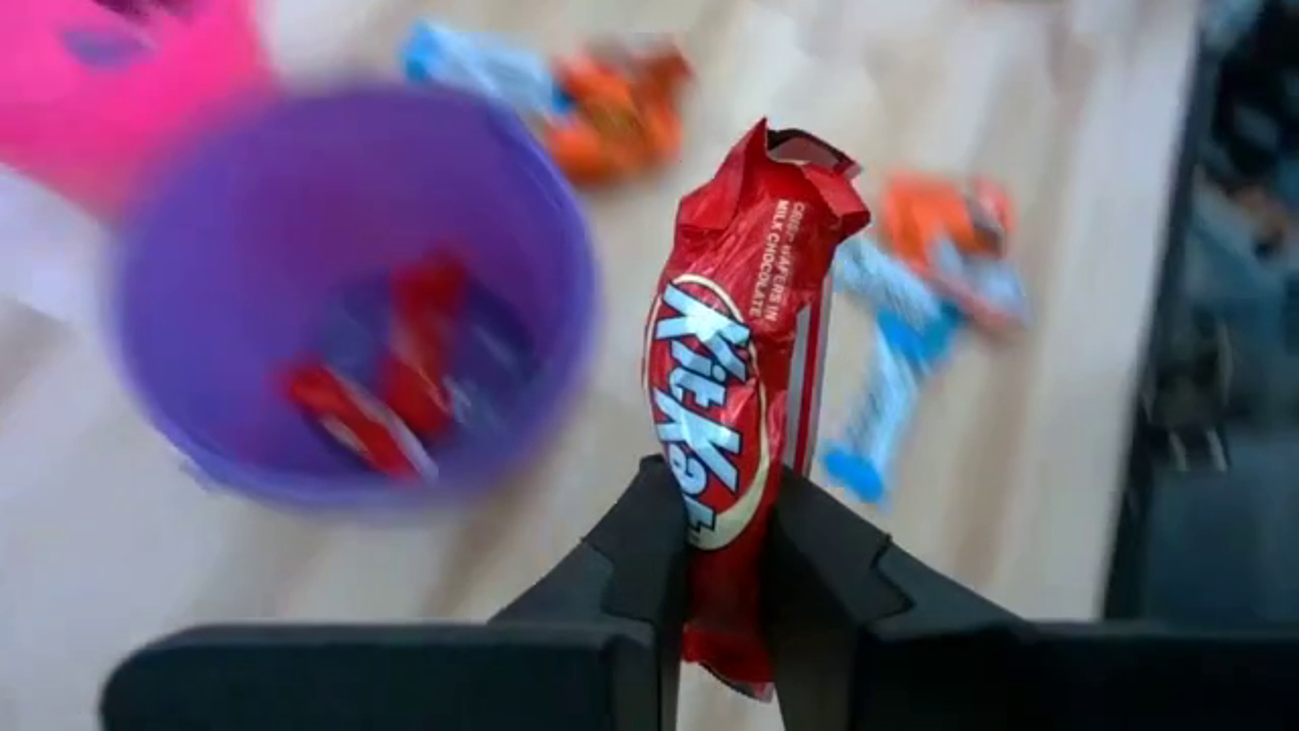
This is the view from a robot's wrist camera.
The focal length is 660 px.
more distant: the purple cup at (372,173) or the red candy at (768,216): The purple cup
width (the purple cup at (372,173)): 14.3 cm
